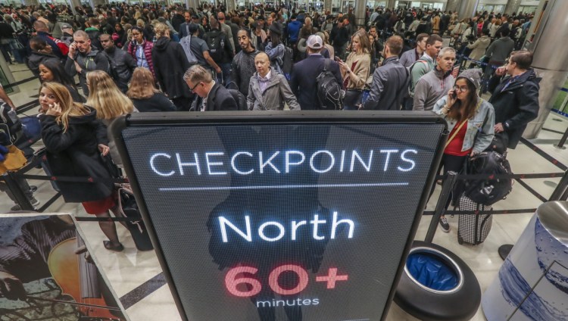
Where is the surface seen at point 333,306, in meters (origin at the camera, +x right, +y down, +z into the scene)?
(0.24, 0.70, 1.43)

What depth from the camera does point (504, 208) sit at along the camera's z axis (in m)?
4.18

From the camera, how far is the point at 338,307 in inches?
56.5

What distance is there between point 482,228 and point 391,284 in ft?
8.98

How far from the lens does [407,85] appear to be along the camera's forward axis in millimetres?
4145

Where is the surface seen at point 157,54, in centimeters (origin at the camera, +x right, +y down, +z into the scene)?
(-226, -189, 532)

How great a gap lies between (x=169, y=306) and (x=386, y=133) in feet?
9.26

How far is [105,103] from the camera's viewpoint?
329 cm

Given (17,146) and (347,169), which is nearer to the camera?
(347,169)

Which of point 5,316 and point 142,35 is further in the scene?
point 142,35

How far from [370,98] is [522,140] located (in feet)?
5.56

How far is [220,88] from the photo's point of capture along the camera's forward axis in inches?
129

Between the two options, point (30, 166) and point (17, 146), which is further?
point (17, 146)

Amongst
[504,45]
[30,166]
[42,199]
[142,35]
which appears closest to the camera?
[30,166]

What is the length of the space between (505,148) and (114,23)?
1191 centimetres

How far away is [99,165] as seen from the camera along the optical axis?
3.00m

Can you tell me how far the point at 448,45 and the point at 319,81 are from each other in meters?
9.71

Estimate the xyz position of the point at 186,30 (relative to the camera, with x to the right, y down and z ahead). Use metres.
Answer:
(-2.48, -3.31, 7.59)

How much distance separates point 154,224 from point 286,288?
65 centimetres

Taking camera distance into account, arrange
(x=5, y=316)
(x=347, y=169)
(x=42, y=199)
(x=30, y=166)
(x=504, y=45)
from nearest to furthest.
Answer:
(x=347, y=169), (x=5, y=316), (x=30, y=166), (x=42, y=199), (x=504, y=45)

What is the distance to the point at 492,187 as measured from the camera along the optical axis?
307cm

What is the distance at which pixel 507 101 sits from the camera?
3975 millimetres

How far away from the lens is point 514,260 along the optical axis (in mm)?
2408
